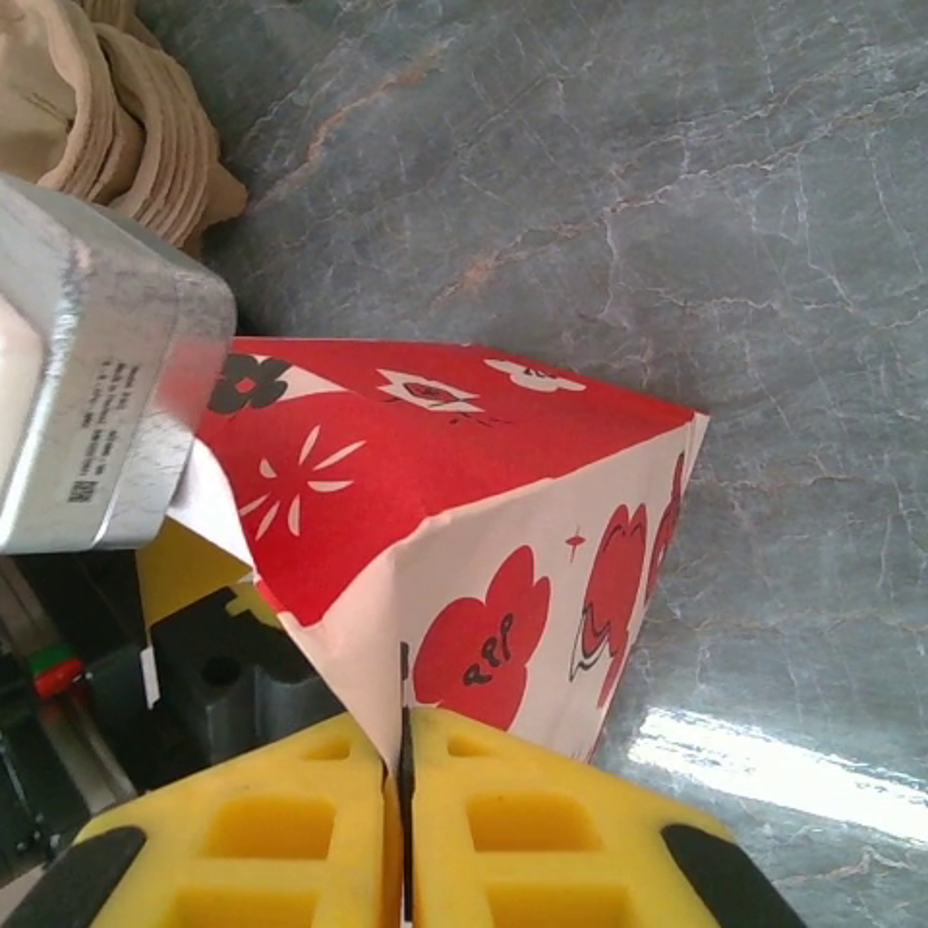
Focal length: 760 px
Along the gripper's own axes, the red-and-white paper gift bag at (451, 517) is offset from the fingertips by 0.6 cm right, 2.3 cm up and 1.6 cm forward.
